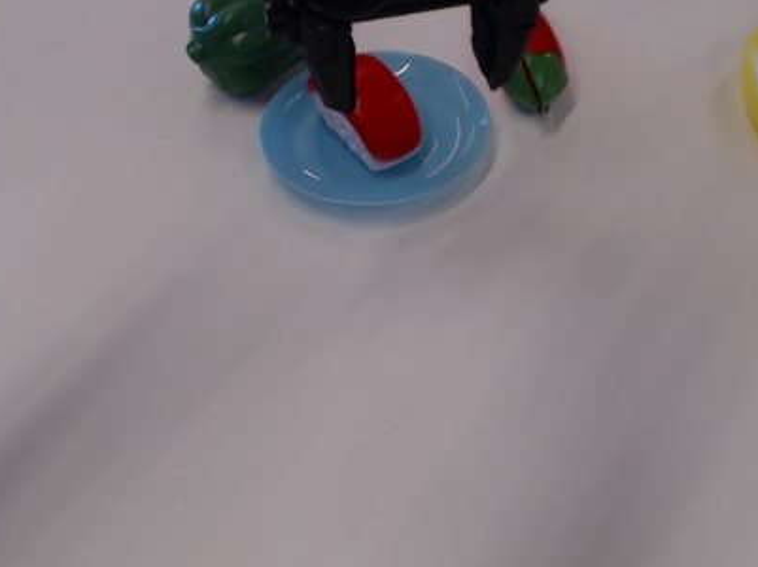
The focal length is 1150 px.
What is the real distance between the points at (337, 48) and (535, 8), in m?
0.07
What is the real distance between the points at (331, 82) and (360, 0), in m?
0.03
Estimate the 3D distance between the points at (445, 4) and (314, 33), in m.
0.05
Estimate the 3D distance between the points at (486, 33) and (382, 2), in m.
0.05
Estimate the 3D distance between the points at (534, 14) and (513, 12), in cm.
0.8
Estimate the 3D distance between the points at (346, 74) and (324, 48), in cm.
1.7
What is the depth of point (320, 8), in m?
0.37
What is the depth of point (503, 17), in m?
0.38
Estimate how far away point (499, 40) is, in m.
0.39
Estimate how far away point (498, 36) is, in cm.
39.3
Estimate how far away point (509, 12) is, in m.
0.38
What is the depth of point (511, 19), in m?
0.39
